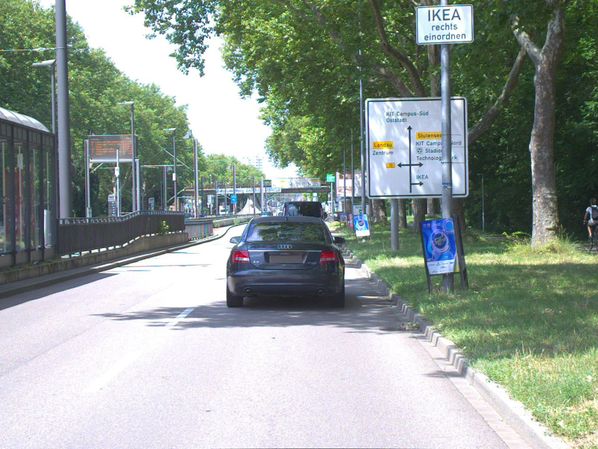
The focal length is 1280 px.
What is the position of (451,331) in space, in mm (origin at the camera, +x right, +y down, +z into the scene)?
(1823, 1271, 15313)

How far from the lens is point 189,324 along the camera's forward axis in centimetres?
1782

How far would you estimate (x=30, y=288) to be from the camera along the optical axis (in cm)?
2389

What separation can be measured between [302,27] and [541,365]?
160 feet

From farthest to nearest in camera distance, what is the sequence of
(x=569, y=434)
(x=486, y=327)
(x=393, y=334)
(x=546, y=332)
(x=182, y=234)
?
(x=182, y=234) → (x=393, y=334) → (x=486, y=327) → (x=546, y=332) → (x=569, y=434)

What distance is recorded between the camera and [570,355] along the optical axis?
1240cm

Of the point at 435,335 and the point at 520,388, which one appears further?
the point at 435,335

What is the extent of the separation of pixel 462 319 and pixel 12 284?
9871 mm

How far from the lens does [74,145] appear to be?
3292cm

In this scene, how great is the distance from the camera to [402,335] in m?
16.6

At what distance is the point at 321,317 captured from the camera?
19323mm

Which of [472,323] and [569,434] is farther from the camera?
[472,323]

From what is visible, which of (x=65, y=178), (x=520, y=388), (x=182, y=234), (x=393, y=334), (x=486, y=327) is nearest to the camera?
(x=520, y=388)

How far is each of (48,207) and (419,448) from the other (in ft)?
65.5

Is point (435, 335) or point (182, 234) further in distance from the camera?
point (182, 234)

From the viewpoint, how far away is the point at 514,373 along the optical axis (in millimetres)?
11429

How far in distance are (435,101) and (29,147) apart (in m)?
17.9

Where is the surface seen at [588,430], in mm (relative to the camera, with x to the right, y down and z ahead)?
(1882, 1328, 8302)

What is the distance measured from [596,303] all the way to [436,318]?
2.65 m

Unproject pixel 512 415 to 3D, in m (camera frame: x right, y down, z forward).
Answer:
(1.59, 1.41, 9.57)

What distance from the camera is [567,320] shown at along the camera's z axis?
613 inches

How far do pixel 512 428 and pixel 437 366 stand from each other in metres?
3.72

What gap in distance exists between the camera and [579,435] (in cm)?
825
